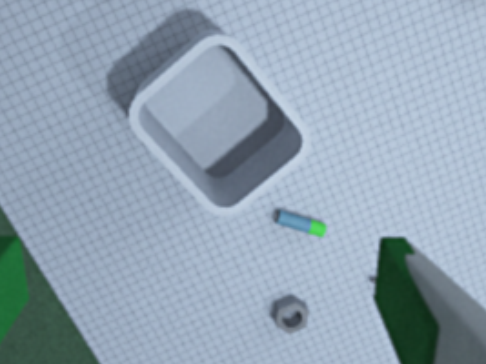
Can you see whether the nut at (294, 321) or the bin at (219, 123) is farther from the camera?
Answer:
The nut is more distant.
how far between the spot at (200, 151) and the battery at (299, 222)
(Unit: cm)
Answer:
The distance is about 11.7 centimeters.
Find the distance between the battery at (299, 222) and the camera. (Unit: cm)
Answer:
49.1 centimeters.
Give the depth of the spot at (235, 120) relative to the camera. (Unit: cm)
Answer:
Roughly 46.0 centimeters.
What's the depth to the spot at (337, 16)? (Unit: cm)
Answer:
The camera is 44.2 centimeters from the spot at (337, 16).
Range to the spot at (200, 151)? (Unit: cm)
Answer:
I'd say 46.6 centimeters.
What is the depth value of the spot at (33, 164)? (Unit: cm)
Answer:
It's 45.4 centimeters away.
